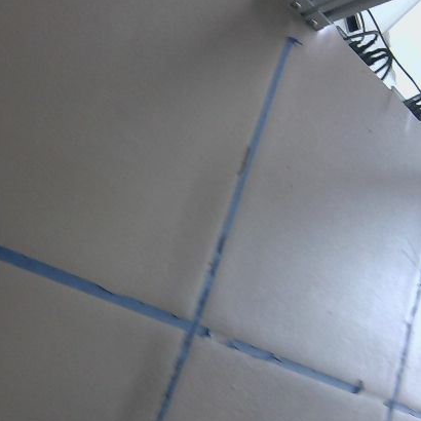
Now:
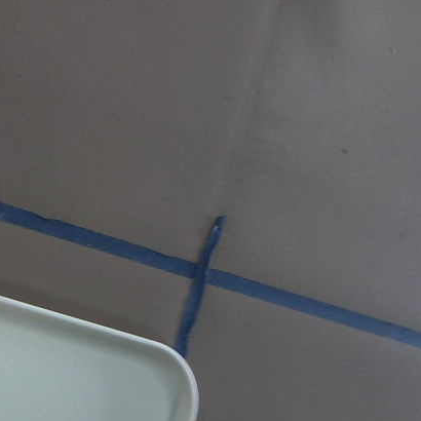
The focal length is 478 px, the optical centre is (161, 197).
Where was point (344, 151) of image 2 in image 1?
out of view
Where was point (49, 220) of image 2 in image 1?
out of view
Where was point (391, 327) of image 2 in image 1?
out of view
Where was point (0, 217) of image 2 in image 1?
out of view
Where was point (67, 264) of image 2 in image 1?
out of view
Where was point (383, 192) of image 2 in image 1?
out of view
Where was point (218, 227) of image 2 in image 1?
out of view
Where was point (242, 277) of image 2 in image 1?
out of view
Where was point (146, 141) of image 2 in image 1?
out of view
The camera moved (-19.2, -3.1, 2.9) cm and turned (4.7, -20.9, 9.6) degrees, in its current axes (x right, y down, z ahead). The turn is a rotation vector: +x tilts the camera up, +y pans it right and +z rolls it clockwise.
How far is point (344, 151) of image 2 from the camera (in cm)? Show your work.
Same point in image 1: out of view, so can't triangulate
Depth by eye ≈ 33.6 cm
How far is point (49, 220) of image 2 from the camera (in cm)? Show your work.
Same point in image 1: out of view, so can't triangulate
Depth by eye ≈ 28.0 cm
